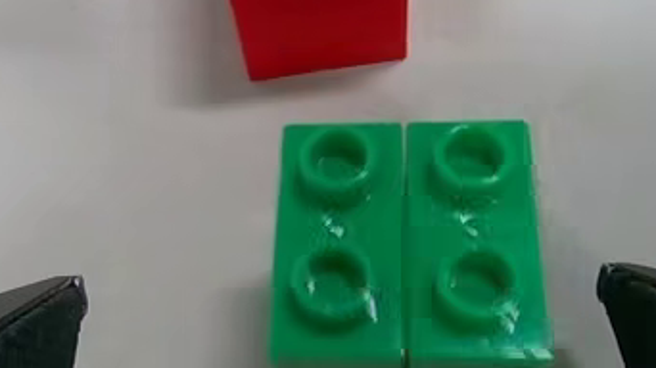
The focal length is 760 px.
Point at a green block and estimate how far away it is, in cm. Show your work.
Position in the image: (336, 286)
Edges: (274, 277), (400, 276)
Size in the image = sqrt((400 - 274)^2 + (277 - 276)^2) = 126 px
Physical size: about 1.5 cm
Distance = focal length * physical size / size in the image = 760 * 1.5 / 126 = 9.0 cm
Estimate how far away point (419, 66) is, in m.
0.138
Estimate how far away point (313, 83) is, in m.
0.139
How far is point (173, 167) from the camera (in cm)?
13.4
